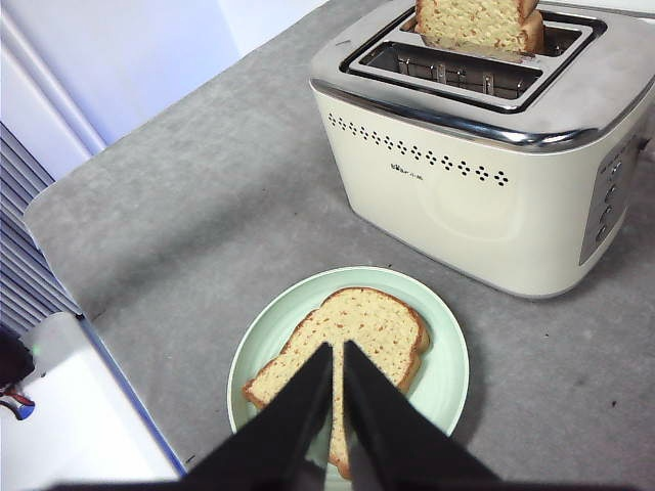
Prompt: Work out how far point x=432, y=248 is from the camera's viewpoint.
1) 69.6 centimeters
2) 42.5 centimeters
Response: 2) 42.5 centimeters

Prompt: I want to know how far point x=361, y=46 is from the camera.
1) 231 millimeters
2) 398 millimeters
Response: 2) 398 millimeters

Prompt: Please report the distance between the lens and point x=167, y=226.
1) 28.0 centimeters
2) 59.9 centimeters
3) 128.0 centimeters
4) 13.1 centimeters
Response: 2) 59.9 centimeters

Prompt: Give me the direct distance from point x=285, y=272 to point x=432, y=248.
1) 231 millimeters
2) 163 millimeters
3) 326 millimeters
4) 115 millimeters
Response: 2) 163 millimeters

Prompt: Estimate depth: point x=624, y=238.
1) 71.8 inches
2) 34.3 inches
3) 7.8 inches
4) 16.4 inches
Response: 4) 16.4 inches

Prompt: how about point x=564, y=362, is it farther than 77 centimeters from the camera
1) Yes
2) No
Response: 2) No

